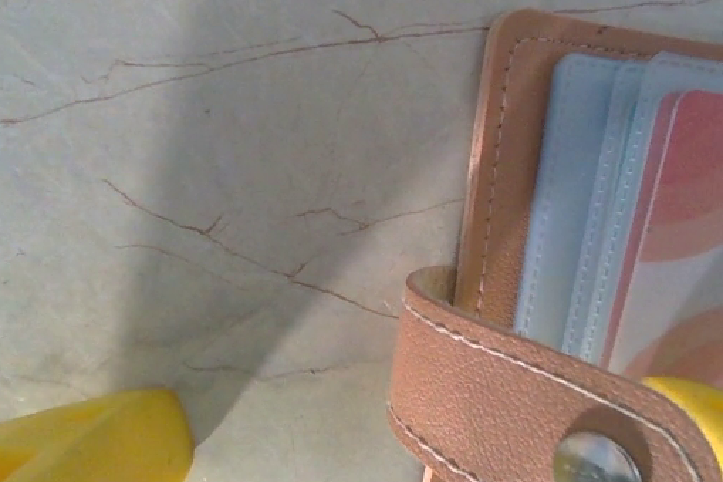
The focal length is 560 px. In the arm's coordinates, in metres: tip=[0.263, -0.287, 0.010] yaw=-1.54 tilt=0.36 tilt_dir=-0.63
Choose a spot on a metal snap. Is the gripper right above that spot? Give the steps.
Metal snap: pixel (597, 477)
Spot straight below the gripper: (401, 409)
Gap right in the image ~ 0.012 m
Gap up in the image ~ 0.012 m, after correcting for the viewing angle (in raw pixels, the point is below the landing spot)
Image right, in the arm's axes = (cos(yaw), sin(yaw)) = (cos(-1.54), sin(-1.54)) = (0.031, -1.000)
Image up, in the arm's axes = (-sin(yaw), cos(yaw)) = (1.000, 0.031)
Move = gap right * image right + gap up * image up = 0.012 * (0.031, -1.000) + 0.012 * (1.000, 0.031) = (0.012, -0.012) m
Target = tip + move = (0.263, -0.287) + (0.012, -0.012) = (0.275, -0.299) m
Distance to move = sqrt(0.012**2 + (-0.012)**2) = 0.017 m
Lined up (within 0.02 m)? 0.017 < 0.02, so yes
